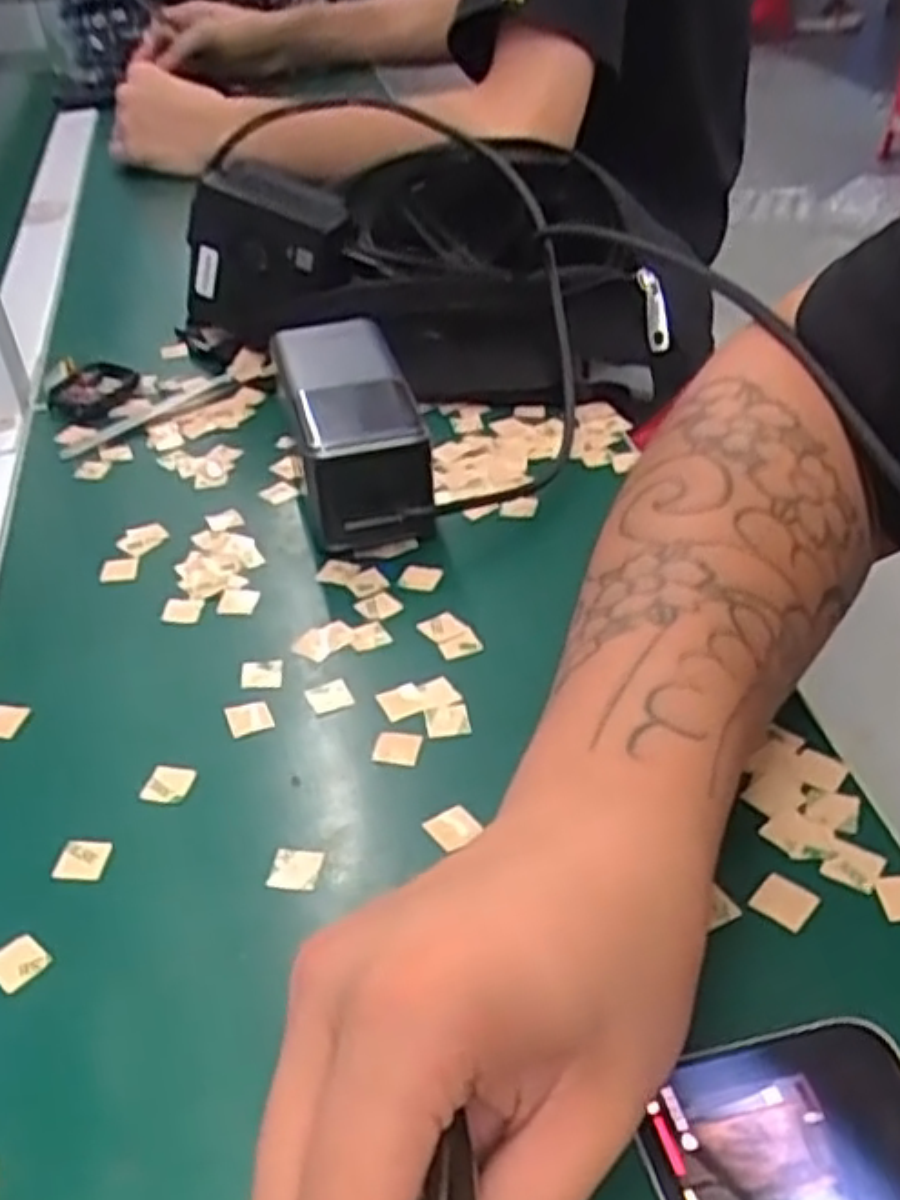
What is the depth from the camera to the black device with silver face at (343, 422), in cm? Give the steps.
Edge pixels: (335, 321), (381, 548)
Actual span parallel to the image plane ≈ 10.5 cm
Apparent span = √((381 − 335)² + (548 − 321)²) = 232 px
Focal length ≈ 1050 px
Depth = focal length × actual span ÷ apparent span = 1050 × 10.5 ÷ 232 = 47.5 cm
